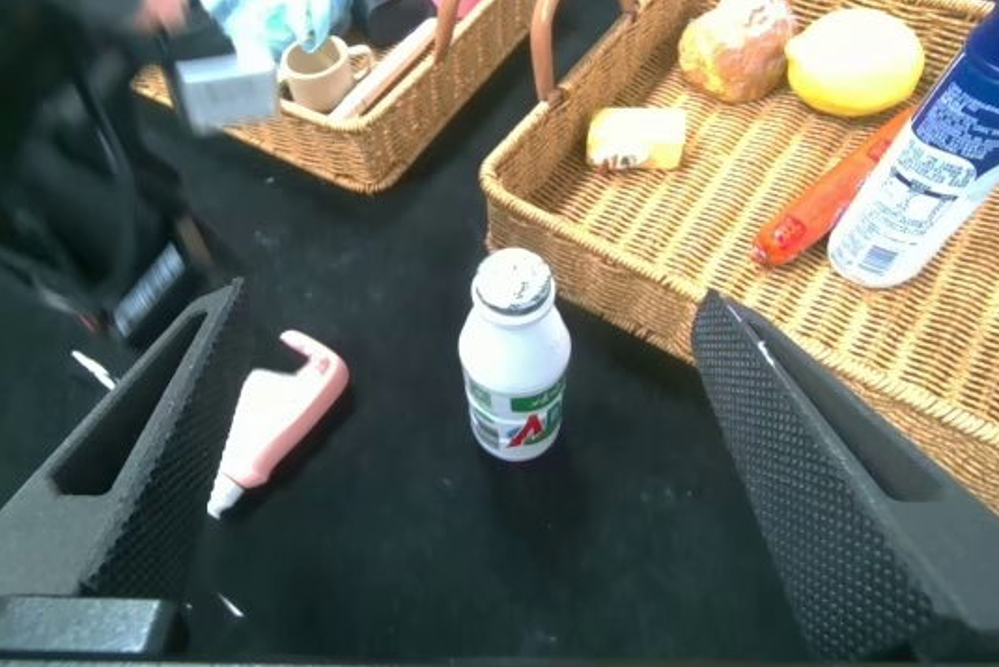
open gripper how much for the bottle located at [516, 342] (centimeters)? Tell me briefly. I'd put it at 4.9 cm.
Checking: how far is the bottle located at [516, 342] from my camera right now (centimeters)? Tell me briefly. I'd say 25.6 cm.
